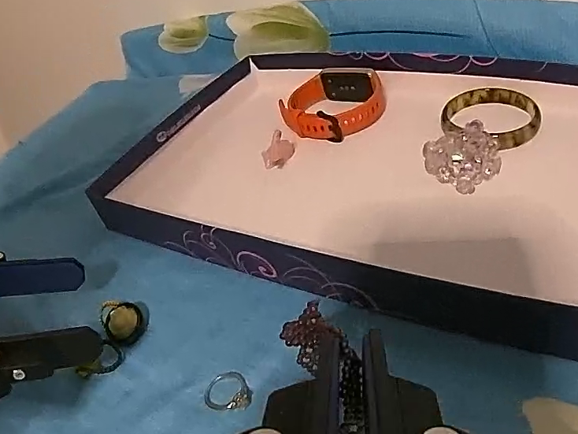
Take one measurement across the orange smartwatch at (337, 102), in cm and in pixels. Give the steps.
True size ≈ 6.9 cm
Endpoints: (290, 128), (380, 80)
Size in pixels = sqrt((380 - 290)^2 + (128 - 80)^2) = 102 px
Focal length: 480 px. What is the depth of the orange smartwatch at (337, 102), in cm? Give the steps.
Distance from the camera = focal length * true size / size in pixels = 480 * 6.9 / 102 = 32.5 cm
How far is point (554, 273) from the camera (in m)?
0.193
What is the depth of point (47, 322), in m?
0.238
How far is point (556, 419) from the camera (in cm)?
14.6
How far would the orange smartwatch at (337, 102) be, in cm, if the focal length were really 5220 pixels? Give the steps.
Distance from the camera = focal length * true size / size in pixels = 5220 * 6.9 / 102 = 353.1 cm
